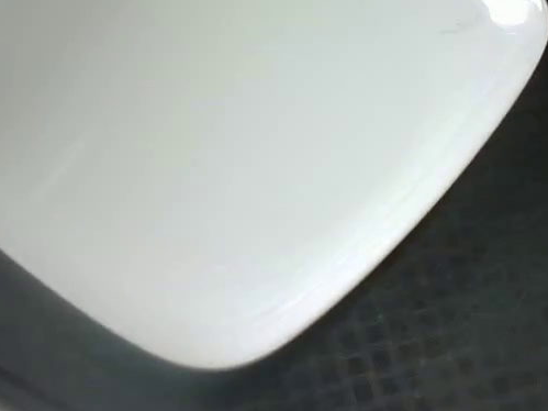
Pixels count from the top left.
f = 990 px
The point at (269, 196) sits 0.404 m from the camera.
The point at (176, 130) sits 0.423 m from the camera.
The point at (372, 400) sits 0.377 m from the camera.
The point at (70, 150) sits 0.416 m from the camera.
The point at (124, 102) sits 0.428 m from the camera.
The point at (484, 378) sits 0.382 m from the camera.
